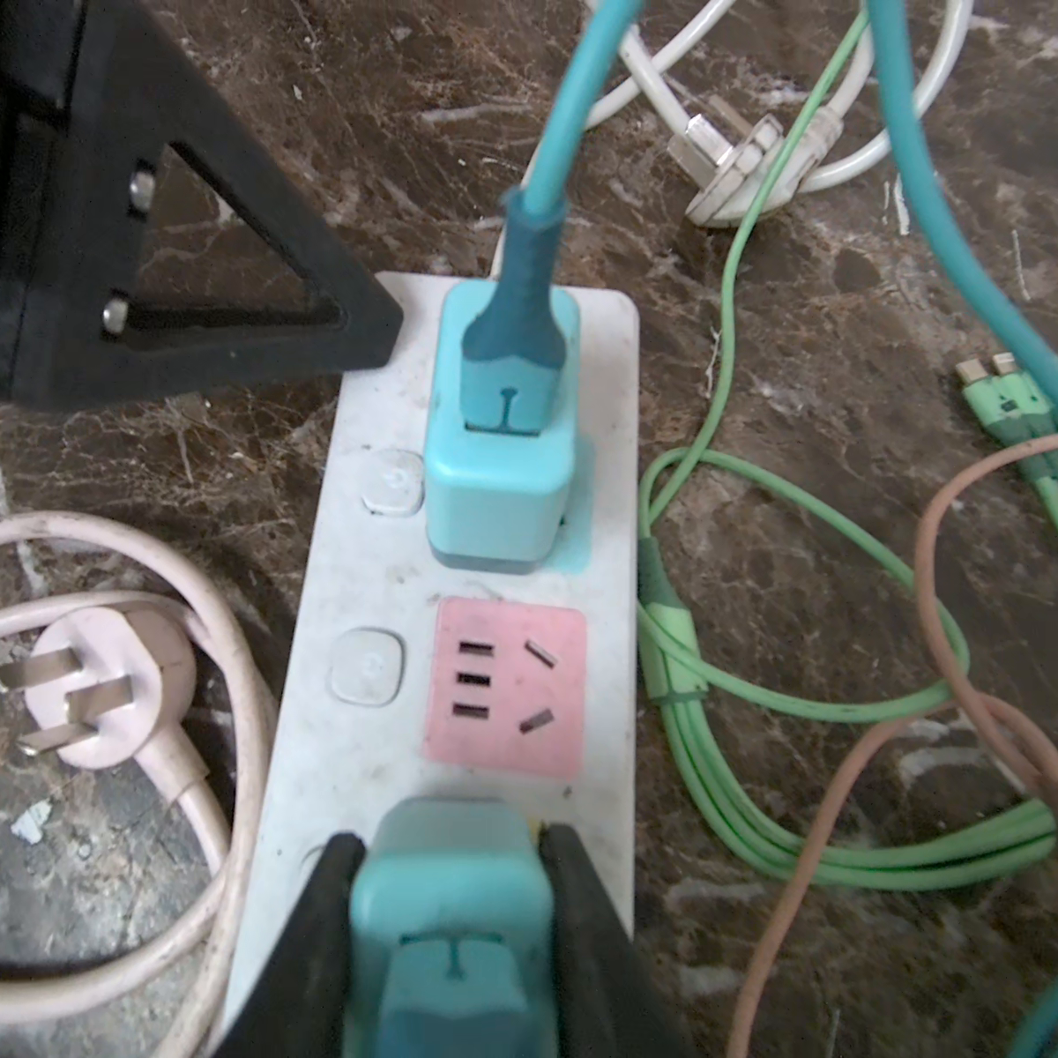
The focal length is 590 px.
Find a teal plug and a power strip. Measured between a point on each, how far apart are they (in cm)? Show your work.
Teal plug: at (455, 906), depth ≈ 7.3 cm
Power strip: at (384, 587), depth ≈ 13.6 cm
Difference across the image ≈ 3.4 cm
Depth difference = 13.6 - 7.3 = 6.3 cm
Straight-line distance = sqrt(difference across the image^2 + depth difference^2) = sqrt(3.4^2 + 6.3^2) = 7.2 cm
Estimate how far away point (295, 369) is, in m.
0.14
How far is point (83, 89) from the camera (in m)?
0.09
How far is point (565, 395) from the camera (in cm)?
10.1
